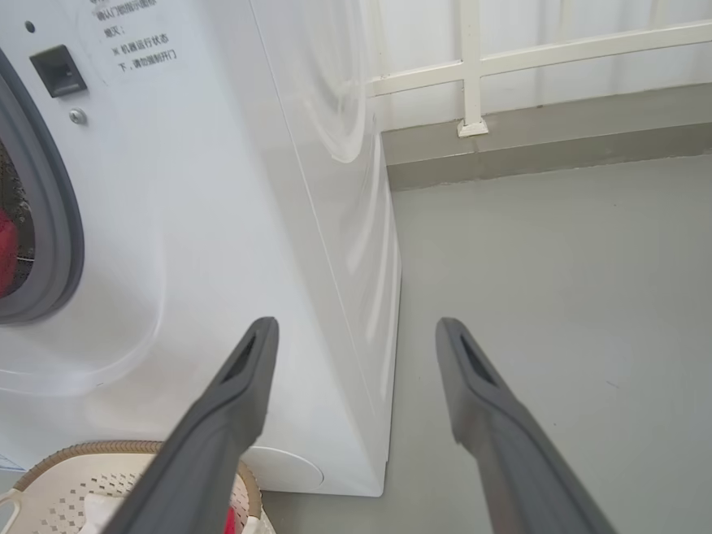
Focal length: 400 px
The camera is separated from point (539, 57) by 90 centimeters.
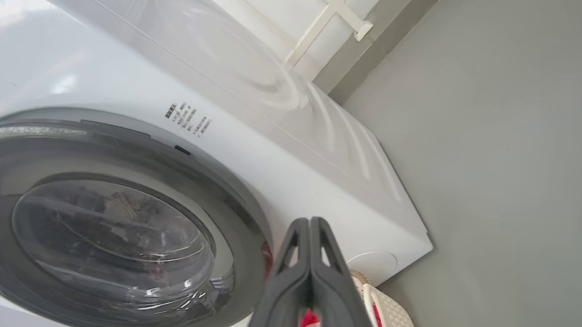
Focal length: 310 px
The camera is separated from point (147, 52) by 34 centimeters.
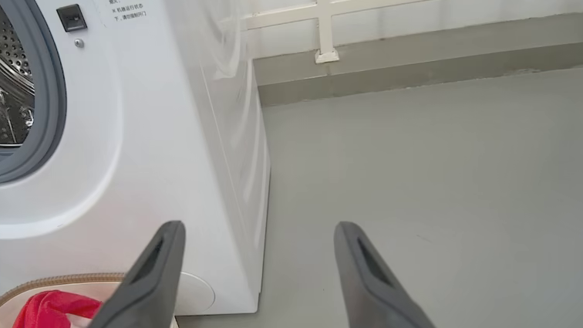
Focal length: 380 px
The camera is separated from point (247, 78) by 69 centimeters.
